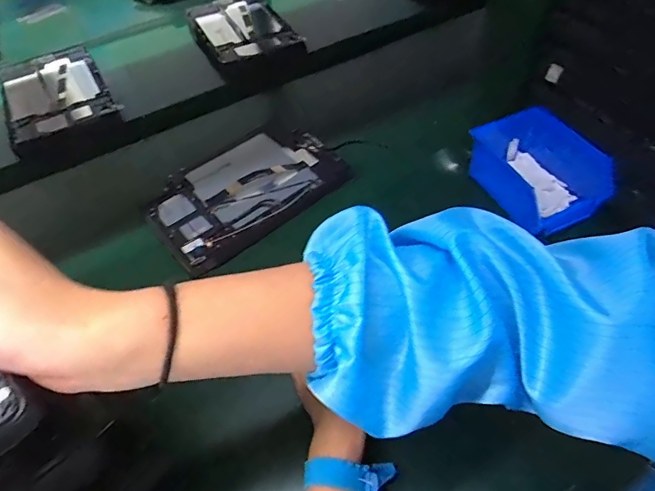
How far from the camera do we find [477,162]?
21.91 inches

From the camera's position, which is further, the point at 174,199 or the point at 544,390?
the point at 174,199

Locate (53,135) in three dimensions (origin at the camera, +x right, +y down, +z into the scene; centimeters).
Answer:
(-42.1, -16.9, 68.7)

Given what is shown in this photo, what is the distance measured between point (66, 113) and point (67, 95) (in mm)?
77

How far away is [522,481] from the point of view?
36.6 cm

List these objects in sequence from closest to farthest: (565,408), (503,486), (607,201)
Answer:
(565,408), (503,486), (607,201)

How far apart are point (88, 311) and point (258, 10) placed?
899 millimetres

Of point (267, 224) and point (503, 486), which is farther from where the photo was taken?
point (267, 224)

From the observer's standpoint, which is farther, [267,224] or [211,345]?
[267,224]

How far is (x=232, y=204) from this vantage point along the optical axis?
22.30 inches

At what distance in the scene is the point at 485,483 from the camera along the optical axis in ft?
1.214

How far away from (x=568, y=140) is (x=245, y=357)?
48.4cm

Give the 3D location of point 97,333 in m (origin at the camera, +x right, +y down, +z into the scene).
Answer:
(-0.094, 0.036, 0.183)

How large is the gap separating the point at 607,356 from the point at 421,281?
0.089 metres

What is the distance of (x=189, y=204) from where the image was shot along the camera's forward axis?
56.7 centimetres

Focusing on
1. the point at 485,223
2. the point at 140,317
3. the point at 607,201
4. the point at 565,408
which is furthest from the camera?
the point at 607,201

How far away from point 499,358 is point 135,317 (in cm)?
18.1

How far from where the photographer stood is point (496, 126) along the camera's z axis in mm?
574

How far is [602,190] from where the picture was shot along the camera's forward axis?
1.677ft

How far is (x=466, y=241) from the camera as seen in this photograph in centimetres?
22.9

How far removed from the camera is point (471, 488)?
37.1 centimetres

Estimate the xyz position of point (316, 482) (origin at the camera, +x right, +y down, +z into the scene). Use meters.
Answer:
(-0.008, 0.180, 0.339)

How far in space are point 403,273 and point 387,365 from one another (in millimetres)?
53
